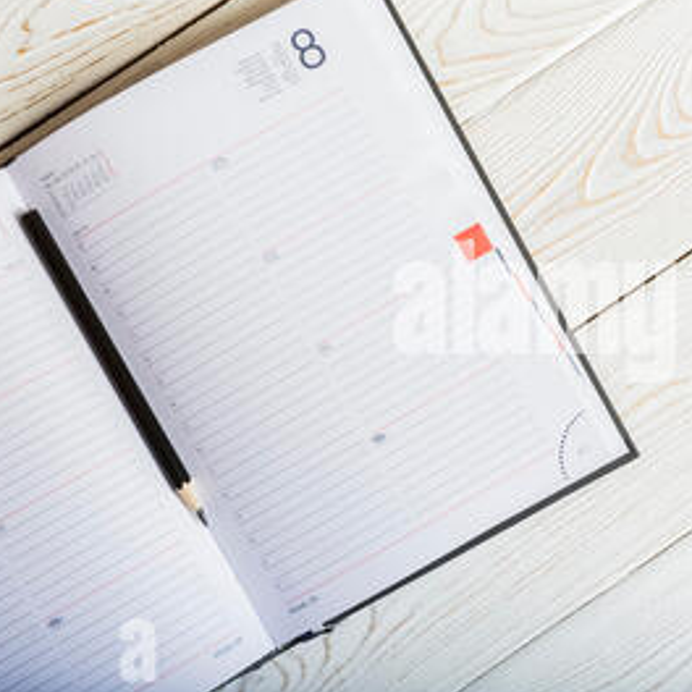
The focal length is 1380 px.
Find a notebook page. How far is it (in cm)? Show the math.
Position in the image: (323, 302)
Opposite edges: (187, 61), (454, 549)
Size in the image = √((454 - 187)² + (549 - 61)²) = 556 px
True size ≈ 21.1 cm
Distance from the camera = focal length × true size / size in the image = 1380 × 21.1 / 556 = 52.4 cm
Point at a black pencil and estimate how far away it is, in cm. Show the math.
Position in the image: (114, 363)
Opposite edges: (27, 213), (205, 525)
Size in the image = √((205 - 27)² + (525 - 213)²) = 359 px
True size ≈ 13.4 cm
Distance from the camera = focal length × true size / size in the image = 1380 × 13.4 / 359 = 51.5 cm
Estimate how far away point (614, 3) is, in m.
0.55
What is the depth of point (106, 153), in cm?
51.3
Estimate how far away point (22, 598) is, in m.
0.52
